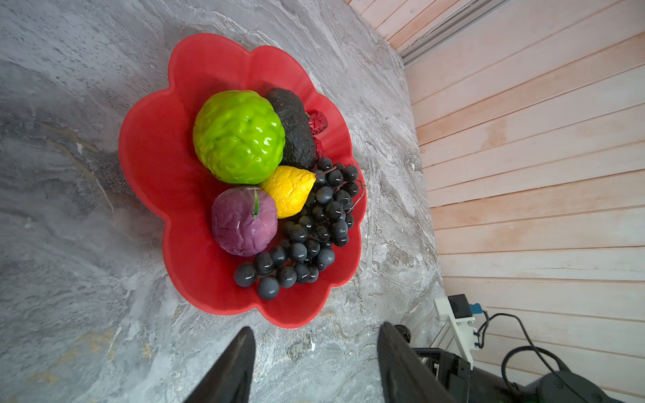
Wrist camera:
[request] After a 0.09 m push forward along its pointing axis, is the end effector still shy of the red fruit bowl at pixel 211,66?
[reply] Yes
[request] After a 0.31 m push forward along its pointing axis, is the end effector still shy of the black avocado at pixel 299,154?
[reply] No
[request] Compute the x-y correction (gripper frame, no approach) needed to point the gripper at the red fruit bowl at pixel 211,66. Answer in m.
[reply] Left by 0.086 m, up by 0.102 m
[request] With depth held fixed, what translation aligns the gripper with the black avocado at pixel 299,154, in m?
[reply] Left by 0.015 m, up by 0.027 m
